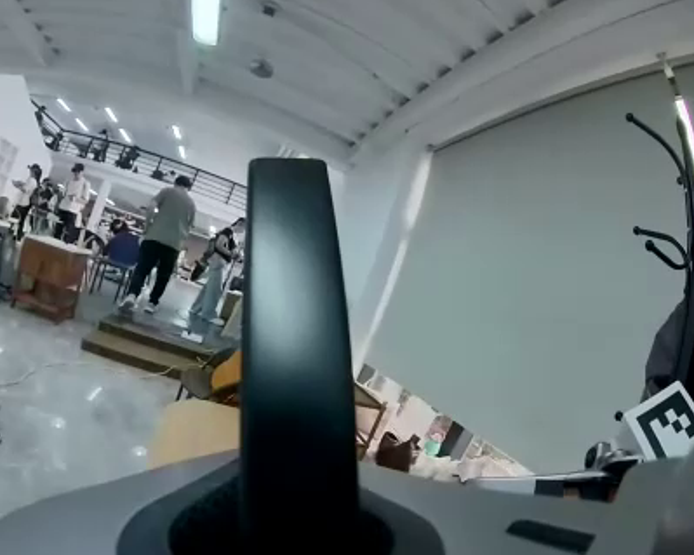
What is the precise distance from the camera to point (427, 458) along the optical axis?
1098mm

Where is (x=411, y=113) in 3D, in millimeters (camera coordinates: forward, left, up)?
(2180, -592, 1373)

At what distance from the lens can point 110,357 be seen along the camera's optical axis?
1.535m

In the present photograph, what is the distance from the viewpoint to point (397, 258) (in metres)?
2.141

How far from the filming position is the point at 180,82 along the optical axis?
215.2 cm

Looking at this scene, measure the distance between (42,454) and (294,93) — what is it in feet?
10.947

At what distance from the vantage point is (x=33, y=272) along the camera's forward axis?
1.367 meters

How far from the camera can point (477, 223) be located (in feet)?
5.441

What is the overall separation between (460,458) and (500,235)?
118.8 centimetres

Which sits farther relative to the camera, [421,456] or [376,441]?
[376,441]

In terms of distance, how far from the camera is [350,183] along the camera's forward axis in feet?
10.045

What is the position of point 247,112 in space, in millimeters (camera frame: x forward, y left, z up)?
(2515, 941, 1803)

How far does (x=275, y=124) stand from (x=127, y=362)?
281.1cm

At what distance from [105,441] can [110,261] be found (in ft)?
7.017

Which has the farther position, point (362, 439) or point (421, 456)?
point (362, 439)

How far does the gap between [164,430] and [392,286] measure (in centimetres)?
179.5

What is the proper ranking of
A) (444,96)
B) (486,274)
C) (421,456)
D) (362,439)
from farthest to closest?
1. (444,96)
2. (486,274)
3. (362,439)
4. (421,456)

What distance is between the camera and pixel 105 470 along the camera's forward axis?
64.0 centimetres

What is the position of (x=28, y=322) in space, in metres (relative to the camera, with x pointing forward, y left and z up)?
(1.242, 2.762, -0.289)

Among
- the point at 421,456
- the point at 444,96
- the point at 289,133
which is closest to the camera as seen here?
the point at 421,456

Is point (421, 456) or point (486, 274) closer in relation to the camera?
point (421, 456)

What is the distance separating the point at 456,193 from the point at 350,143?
1723 millimetres

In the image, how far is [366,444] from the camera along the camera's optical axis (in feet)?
3.878
